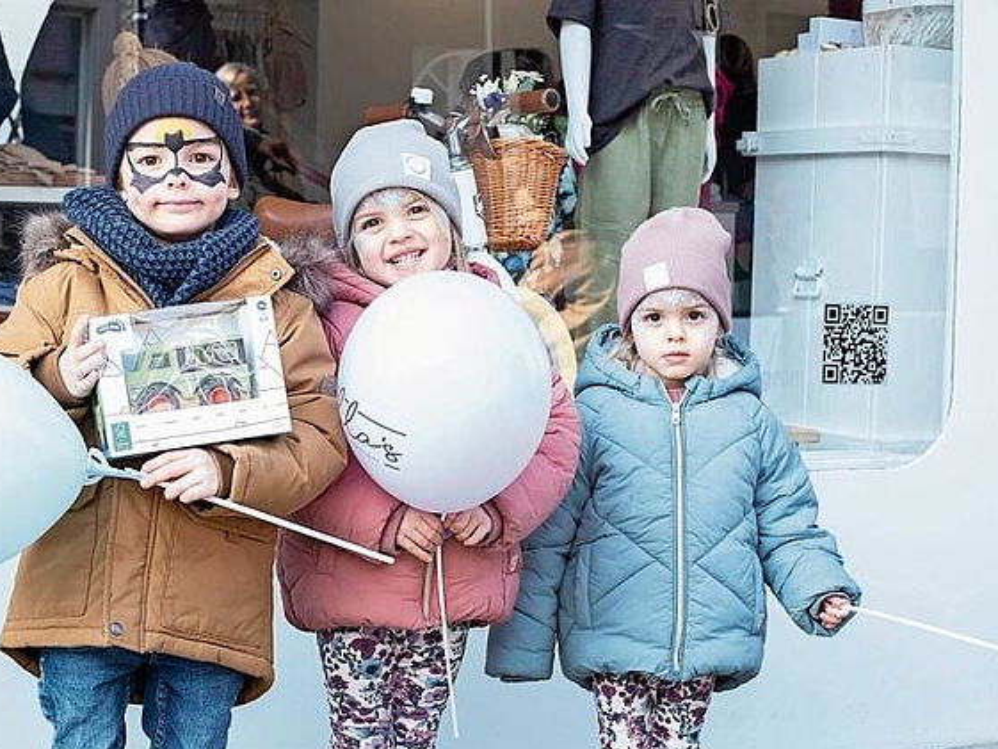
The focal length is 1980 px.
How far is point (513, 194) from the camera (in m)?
4.941
